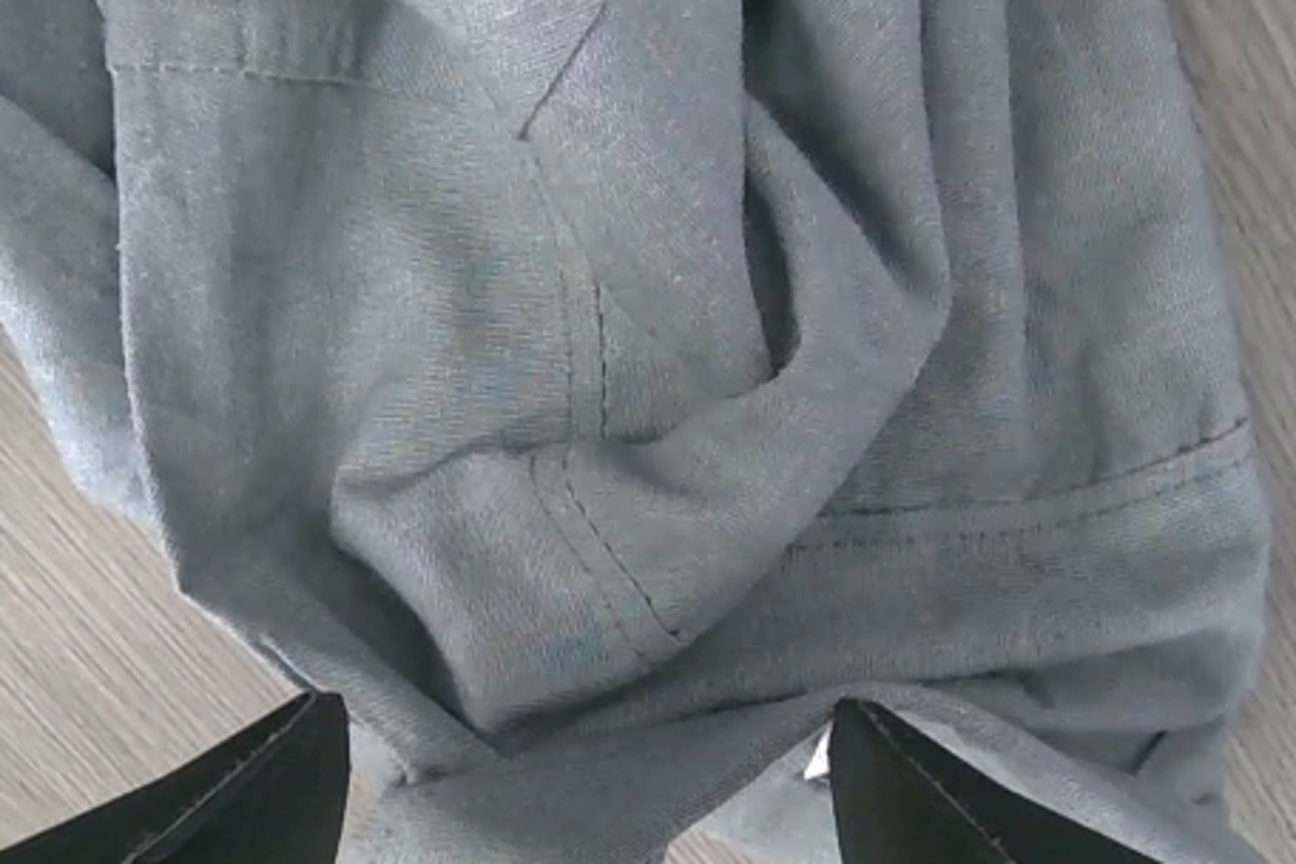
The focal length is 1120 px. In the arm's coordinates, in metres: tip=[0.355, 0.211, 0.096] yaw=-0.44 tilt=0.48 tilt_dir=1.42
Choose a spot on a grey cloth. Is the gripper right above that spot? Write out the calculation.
Grey cloth: at (640, 333)
Where the gripper would land: (610, 637)
Offset right in the image ~ 0.002 m
Offset up in the image ~ 0.044 m
Image right, in the arm's axes = (cos(yaw), sin(yaw)) = (cos(-0.44), sin(-0.44)) = (0.905, -0.426)
Image up, in the arm's axes = (-sin(yaw), cos(yaw)) = (0.426, 0.905)
Move = offset right * image right + offset up * image up = 0.002 * (0.905, -0.426) + 0.044 * (0.426, 0.905) = (0.021, 0.039) m
New position = tip + move = (0.355, 0.211) + (0.021, 0.039) = (0.376, 0.250) m
Distance to move = sqrt(0.021**2 + 0.039**2) = 0.044 m
Lined up (within 0.02 m)? 0.044 >= 0.02, so no
